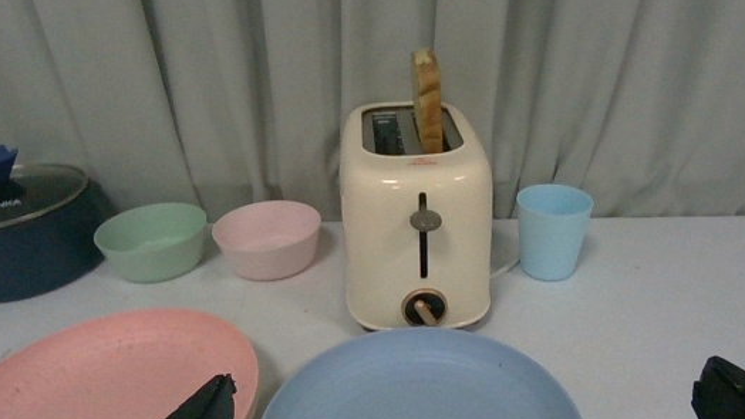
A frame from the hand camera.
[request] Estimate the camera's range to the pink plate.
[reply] 17.4 inches
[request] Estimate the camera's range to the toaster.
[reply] 17.7 inches
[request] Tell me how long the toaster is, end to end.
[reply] 7.4 inches
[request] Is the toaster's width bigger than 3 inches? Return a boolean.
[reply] true
